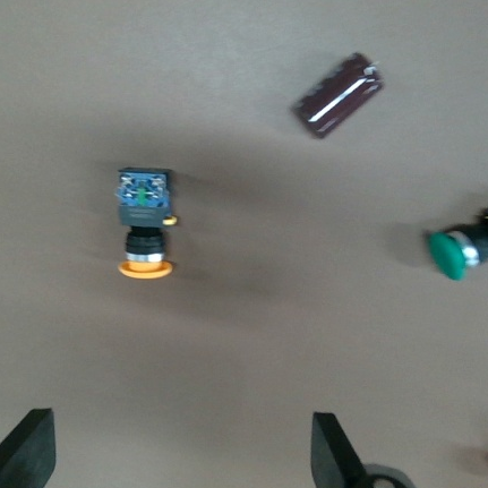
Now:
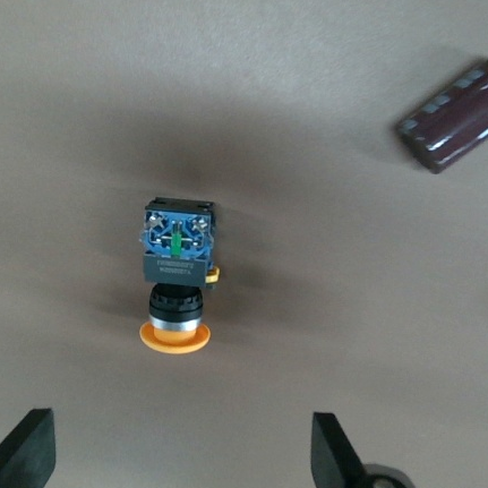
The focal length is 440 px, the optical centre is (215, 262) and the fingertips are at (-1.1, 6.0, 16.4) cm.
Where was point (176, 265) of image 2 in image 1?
[142, 211]
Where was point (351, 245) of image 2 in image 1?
[271, 196]
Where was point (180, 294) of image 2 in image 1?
[146, 234]
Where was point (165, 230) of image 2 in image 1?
[133, 186]
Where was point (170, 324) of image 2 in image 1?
[140, 256]
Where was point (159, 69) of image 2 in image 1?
[125, 74]
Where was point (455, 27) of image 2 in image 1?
[327, 38]
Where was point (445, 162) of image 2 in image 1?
[324, 130]
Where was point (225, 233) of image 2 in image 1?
[180, 192]
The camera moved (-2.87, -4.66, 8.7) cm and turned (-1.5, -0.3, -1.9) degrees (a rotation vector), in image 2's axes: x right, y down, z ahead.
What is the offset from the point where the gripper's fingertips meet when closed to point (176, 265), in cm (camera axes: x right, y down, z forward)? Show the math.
Same point in image 1: (142, 211)
Lens distortion: small
Corrected for the turn = (142, 211) rotated by (1.5, 0.3, 1.9) degrees = (146, 197)
Disparity in y = 197 - 265 = -68 px
Pixels from centre = 197 - 262 = -65 px
Depth = (focal length * move down - pixels from centre * move ahead) / disparity = (440 * (-4.66) - (-65) * 8.7) / (-68) = (-2050.4 - (-565.5)) / (-68) = -1484.9 / (-68) = 21.8 cm
Right of the camera = (x - centre x) * depth / focal length = (176 - 215) * 21.8 / 440 = -1.9 cm
Down from the camera = (y - centre y) * depth / focal length = (265 - 262) * 21.8 / 440 = 0.1 cm
From the fingertips = (right, down, depth) - fingertips = (-1.9, 0.1, 21.8) - (-1.1, 6.0, 16.4) = (-0.8, -5.9, 5.4) cm
Between the fingers? no
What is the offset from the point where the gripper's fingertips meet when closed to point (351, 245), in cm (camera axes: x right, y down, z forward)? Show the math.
Same point in image 1: (271, 196)
Lens distortion: small
Corrected for the turn = (271, 196) rotated by (1.5, 0.3, 1.9) degrees = (276, 186)
Disparity in x = 276 - 351 = -75 px
Pixels from centre = 276 - 215 = 61 px
Depth = (focal length * move right - pixels from centre * move ahead) / disparity = (440 * (-2.87) - 61 * 8.7) / (-75) = (-1262.8 - 530.7) / (-75) = -1793.5 / (-75) = 23.9 cm
Right of the camera = (x - centre x) * depth / focal length = (351 - 215) * 23.9 / 440 = 7.4 cm
Down from the camera = (y - centre y) * depth / focal length = (245 - 262) * 23.9 / 440 = -0.9 cm
From the fingertips = (right, down, depth) - fingertips = (7.4, -0.9, 23.9) - (-1.1, 6.0, 16.4) = (8.5, -6.9, 7.5) cm
Between the fingers? no
